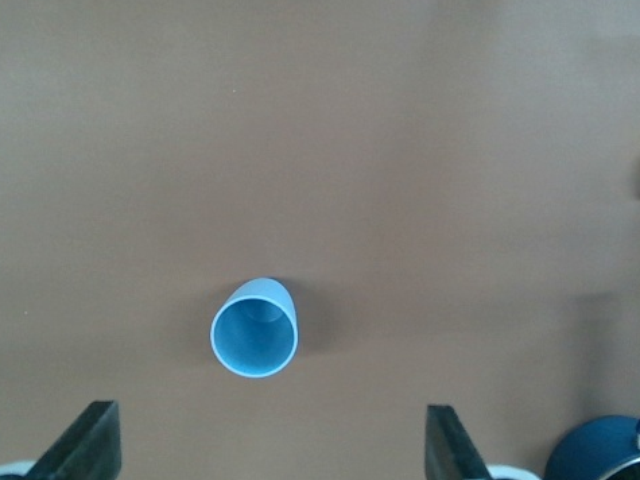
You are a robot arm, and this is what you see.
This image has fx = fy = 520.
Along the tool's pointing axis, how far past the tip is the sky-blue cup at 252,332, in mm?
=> 373mm
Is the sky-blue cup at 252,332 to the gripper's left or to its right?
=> Left
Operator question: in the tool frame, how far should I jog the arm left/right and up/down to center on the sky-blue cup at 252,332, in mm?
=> Left 47mm and down 93mm
